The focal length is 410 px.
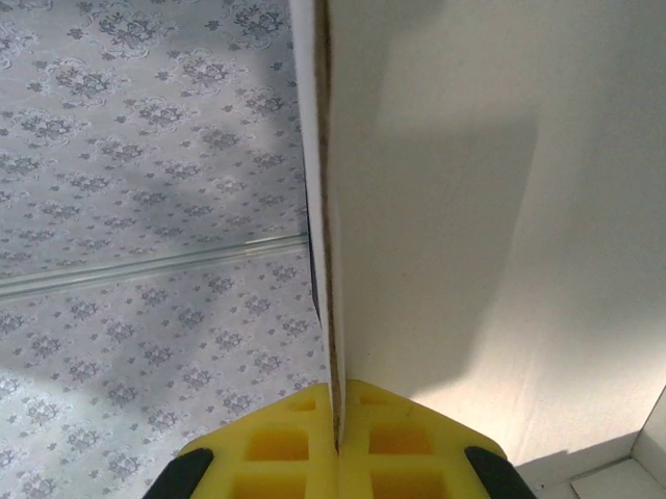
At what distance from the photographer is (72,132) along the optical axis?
494 mm

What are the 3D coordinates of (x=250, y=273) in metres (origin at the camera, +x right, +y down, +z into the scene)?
(-0.173, 0.049, 0.838)

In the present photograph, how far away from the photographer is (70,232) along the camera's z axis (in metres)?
0.680

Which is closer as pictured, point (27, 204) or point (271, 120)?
point (271, 120)

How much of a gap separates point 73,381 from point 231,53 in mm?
637

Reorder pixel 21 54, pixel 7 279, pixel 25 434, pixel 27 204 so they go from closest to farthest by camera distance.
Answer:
pixel 21 54 < pixel 27 204 < pixel 25 434 < pixel 7 279

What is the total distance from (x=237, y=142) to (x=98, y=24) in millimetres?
222

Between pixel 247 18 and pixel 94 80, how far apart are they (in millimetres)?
181

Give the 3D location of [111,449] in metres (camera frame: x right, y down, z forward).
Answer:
(-0.376, 0.338, 0.679)

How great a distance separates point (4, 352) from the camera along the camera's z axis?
73.1cm

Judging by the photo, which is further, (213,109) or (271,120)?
(271,120)

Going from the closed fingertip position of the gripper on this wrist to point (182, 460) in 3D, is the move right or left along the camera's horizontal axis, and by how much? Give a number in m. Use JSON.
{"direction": "left", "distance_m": 0.024}

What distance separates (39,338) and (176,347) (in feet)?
0.829

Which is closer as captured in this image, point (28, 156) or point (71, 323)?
point (28, 156)

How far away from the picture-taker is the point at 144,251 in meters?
0.793

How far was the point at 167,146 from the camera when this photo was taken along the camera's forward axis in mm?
554

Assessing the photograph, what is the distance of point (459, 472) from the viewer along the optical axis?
5.8 cm

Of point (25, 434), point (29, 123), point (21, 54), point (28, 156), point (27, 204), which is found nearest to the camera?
point (21, 54)

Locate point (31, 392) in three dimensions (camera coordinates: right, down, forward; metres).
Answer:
(-0.532, 0.251, 0.707)

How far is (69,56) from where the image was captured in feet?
1.338

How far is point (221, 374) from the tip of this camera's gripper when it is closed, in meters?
0.714

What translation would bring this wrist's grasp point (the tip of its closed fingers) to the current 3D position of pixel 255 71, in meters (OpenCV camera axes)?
(-0.094, -0.246, 0.383)

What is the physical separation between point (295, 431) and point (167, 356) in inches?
30.09

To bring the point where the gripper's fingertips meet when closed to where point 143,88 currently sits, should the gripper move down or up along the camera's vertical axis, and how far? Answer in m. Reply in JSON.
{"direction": "up", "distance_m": 0.221}

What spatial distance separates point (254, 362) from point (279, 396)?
0.079 meters

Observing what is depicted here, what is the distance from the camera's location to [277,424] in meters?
0.073

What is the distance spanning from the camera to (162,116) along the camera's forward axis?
19.89 inches
